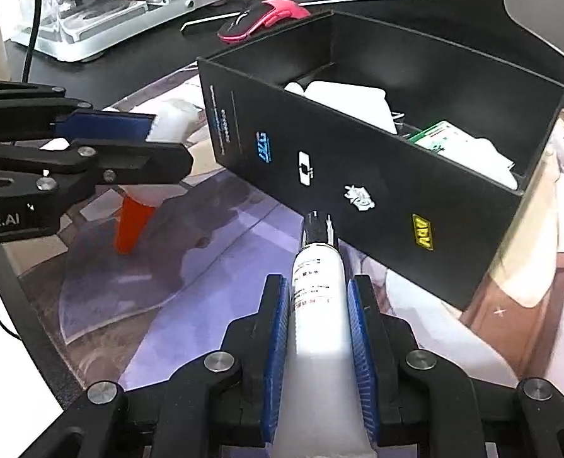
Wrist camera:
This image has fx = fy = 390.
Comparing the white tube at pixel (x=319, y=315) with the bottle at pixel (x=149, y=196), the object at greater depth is the bottle.
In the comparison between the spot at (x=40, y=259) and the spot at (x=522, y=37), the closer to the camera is the spot at (x=40, y=259).
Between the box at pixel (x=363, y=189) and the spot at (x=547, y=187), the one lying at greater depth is the spot at (x=547, y=187).
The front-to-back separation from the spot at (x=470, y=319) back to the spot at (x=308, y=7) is 28.1 cm.
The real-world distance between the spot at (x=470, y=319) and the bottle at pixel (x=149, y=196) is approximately 15.7 cm.
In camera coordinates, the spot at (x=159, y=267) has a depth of 19.1 cm.
